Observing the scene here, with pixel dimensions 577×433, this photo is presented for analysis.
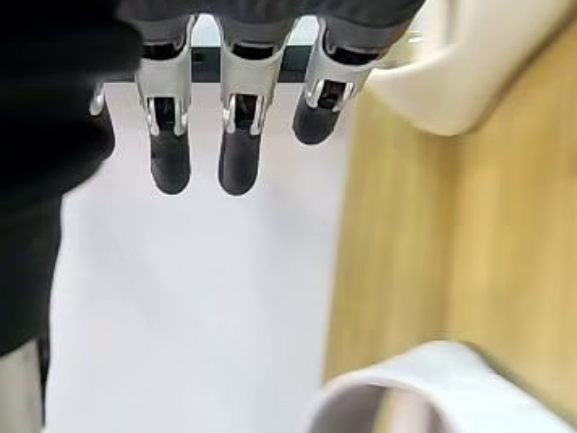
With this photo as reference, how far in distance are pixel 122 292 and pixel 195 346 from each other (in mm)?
88

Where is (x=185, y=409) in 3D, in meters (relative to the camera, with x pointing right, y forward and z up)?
(-0.093, 0.435, -0.175)

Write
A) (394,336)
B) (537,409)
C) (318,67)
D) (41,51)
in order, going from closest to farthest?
(41,51)
(318,67)
(537,409)
(394,336)

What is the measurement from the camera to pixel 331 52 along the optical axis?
0.114 meters

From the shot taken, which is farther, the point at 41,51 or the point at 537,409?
the point at 537,409

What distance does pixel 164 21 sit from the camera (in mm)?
92

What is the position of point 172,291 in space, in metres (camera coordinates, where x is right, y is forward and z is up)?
(-0.108, 0.448, -0.070)

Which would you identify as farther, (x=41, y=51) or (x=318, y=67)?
(x=318, y=67)

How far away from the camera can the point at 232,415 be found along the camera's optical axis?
429 mm

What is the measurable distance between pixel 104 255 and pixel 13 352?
431mm

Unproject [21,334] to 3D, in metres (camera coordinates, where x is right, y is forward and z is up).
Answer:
(-0.033, 0.056, -0.015)

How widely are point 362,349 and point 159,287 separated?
0.190 meters

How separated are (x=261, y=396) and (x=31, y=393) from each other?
389 mm

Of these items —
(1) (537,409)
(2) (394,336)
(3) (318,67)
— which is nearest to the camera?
(3) (318,67)

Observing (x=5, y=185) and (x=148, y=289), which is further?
(x=148, y=289)

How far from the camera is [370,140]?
39.8 centimetres

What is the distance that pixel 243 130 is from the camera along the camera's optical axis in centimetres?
15.5

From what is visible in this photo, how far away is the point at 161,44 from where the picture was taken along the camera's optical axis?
0.110 meters

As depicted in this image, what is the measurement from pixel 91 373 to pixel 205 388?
11.5 cm

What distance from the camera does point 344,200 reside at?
15.68 inches

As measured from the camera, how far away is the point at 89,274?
46.0cm

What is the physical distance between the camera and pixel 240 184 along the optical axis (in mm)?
170

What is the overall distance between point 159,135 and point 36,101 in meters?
0.103
